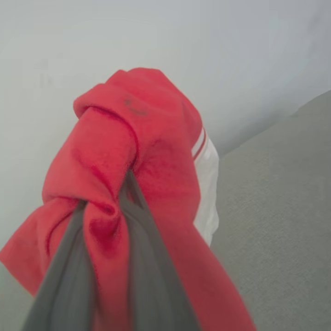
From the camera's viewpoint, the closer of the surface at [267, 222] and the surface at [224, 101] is the surface at [267, 222].
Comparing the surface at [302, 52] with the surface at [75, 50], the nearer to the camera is the surface at [75, 50].
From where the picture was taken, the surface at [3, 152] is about 0.363 metres away.
